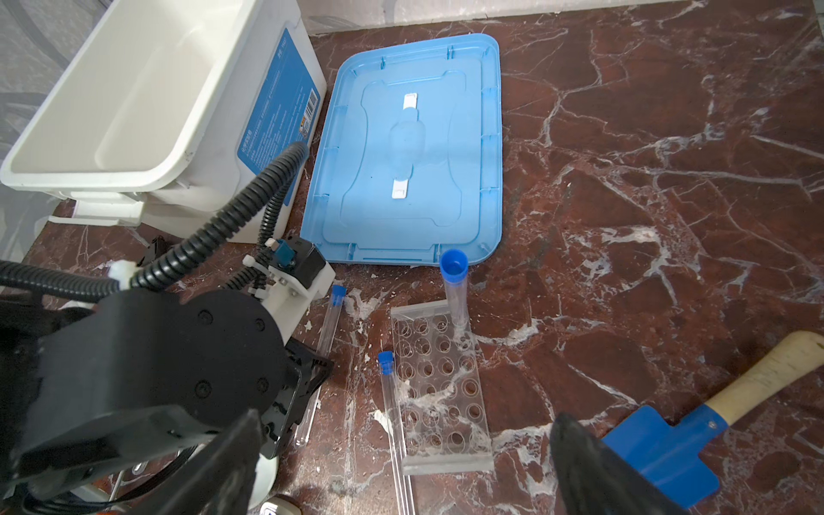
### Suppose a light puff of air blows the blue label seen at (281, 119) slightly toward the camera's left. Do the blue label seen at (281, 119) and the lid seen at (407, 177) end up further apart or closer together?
further apart

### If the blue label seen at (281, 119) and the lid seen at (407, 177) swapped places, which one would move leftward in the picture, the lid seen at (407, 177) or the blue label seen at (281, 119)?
the lid

